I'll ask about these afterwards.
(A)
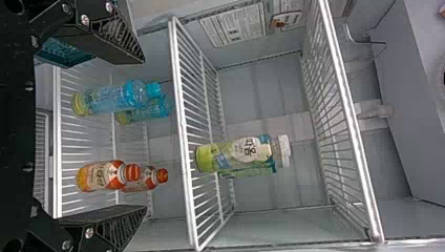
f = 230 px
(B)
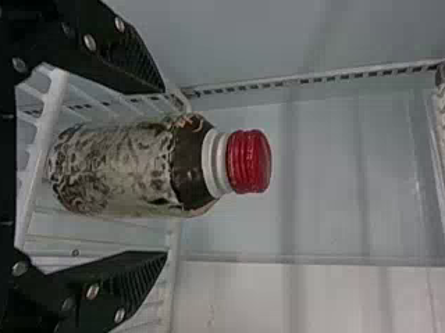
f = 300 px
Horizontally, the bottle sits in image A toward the left.
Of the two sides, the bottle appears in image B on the left.
